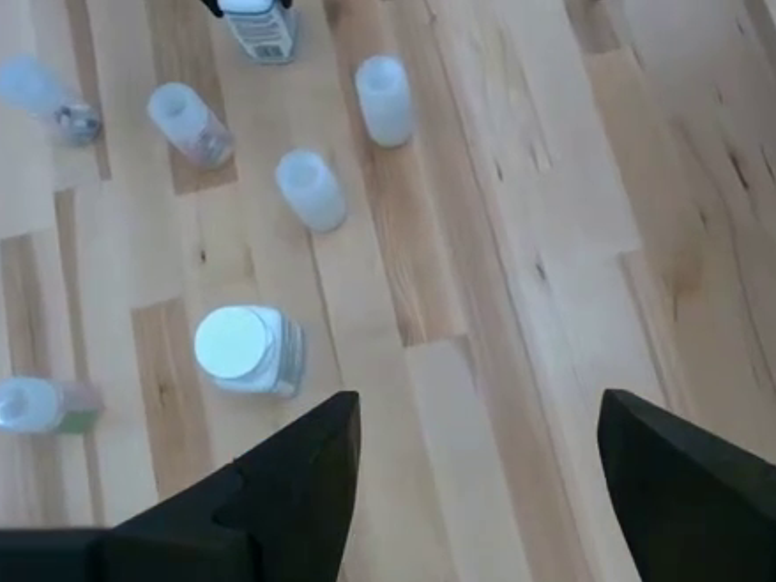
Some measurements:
Question: To reach the white labelled bottle at pixel (306, 179) starting at the translucent bottle at pixel (27, 85), which would be the wrong way to move in the image, left or right? Return JSON.
Answer: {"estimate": "left"}

Question: To tow the translucent bottle at pixel (27, 85) over to the white labelled bottle at pixel (306, 179), which way should the robot drag it, left or right? Return JSON.
Answer: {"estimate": "right"}

Question: Turn the image a quarter turn anticlockwise: which of the translucent bottle at pixel (27, 85) or the white labelled bottle at pixel (306, 179) is then nearer the right-hand edge? Return JSON.
Answer: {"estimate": "the white labelled bottle"}

